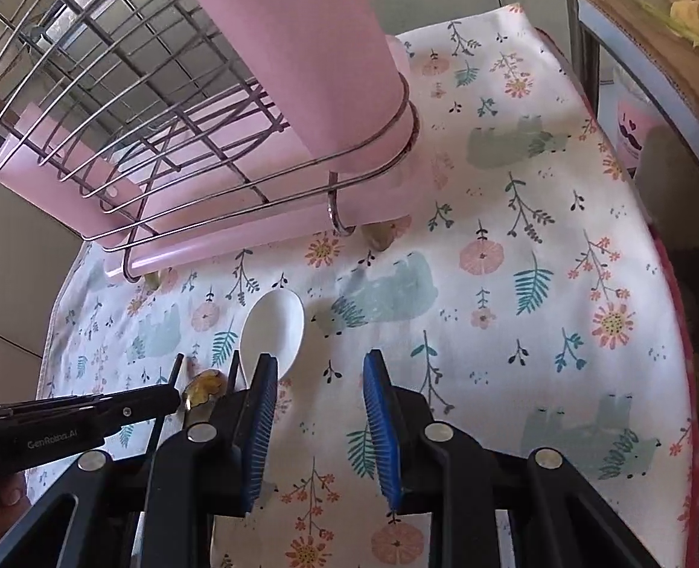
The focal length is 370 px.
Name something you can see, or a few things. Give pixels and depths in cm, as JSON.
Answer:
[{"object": "white spoon", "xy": [273, 328], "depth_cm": 20.2}]

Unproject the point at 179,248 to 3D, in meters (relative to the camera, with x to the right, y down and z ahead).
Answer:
(-0.113, -0.023, 0.229)

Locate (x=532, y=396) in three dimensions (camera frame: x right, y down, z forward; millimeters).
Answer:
(80, 49, 142)

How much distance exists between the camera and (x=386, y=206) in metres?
0.181

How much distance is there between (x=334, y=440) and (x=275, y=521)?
5.4 centimetres

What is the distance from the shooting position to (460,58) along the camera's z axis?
0.800 ft

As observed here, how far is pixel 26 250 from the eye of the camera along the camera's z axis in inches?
26.72

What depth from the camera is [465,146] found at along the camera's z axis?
8.34 inches

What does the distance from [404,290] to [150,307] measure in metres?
0.202

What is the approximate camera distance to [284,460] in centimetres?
17.3

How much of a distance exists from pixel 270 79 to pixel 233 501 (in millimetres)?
143

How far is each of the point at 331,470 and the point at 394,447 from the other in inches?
3.88

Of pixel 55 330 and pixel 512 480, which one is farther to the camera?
pixel 55 330

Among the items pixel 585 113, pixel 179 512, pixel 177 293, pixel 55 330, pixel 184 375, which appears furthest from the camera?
pixel 55 330

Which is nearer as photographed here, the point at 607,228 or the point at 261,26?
the point at 261,26

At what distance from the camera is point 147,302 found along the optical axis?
0.895 feet

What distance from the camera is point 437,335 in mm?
171

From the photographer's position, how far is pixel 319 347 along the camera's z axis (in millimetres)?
193
